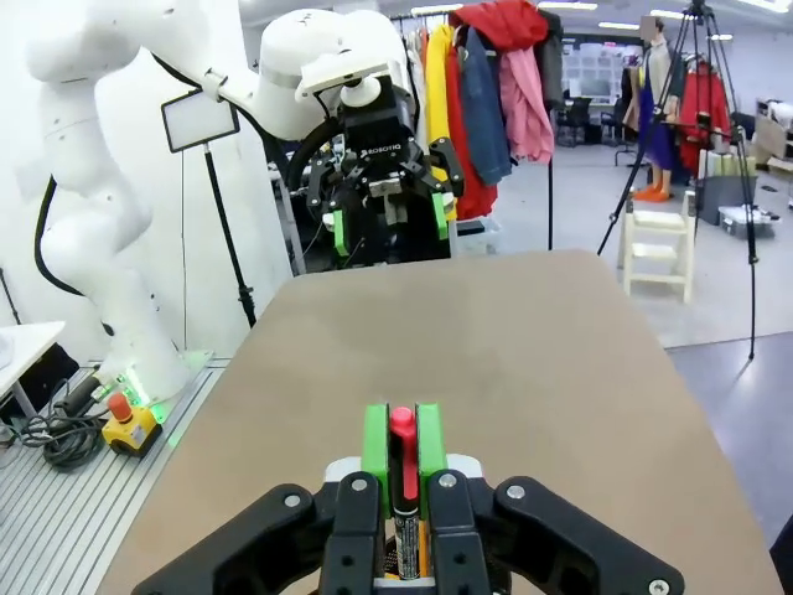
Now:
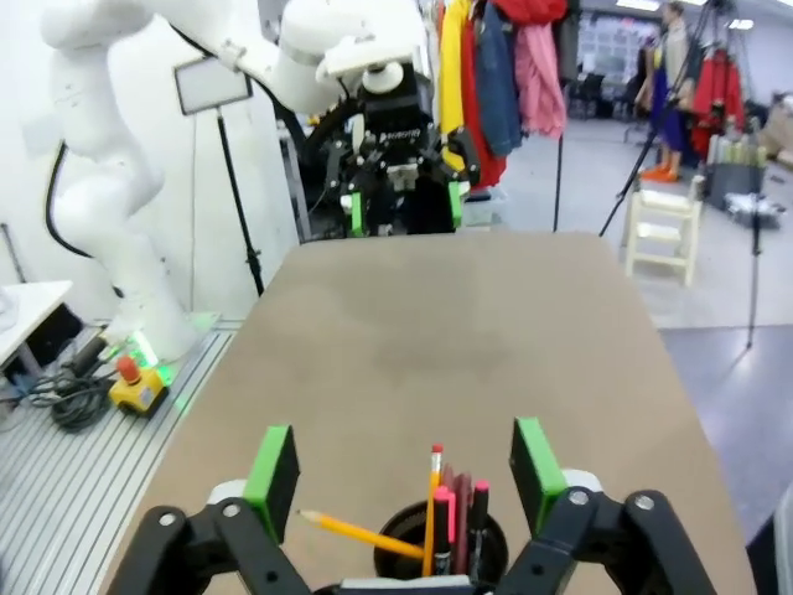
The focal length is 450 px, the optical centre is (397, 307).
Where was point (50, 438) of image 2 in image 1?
[42, 477]
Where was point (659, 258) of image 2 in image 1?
[656, 277]
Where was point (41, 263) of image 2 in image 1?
[36, 305]
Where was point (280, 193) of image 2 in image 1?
[274, 235]
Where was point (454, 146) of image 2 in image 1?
[436, 159]
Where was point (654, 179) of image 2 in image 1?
[647, 199]
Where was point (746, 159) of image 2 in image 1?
[736, 170]
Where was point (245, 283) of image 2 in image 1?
[240, 323]
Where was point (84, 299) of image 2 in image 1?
[78, 339]
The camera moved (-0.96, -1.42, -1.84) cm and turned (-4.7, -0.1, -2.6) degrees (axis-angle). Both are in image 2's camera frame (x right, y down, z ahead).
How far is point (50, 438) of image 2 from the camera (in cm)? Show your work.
In image 1: (42, 477)
Lens distortion: too large to triangulate
Depth by eye ~ 65.2 cm
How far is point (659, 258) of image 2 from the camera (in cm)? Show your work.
In image 1: (656, 277)
Lens distortion: too large to triangulate
Depth by eye ~ 238.1 cm
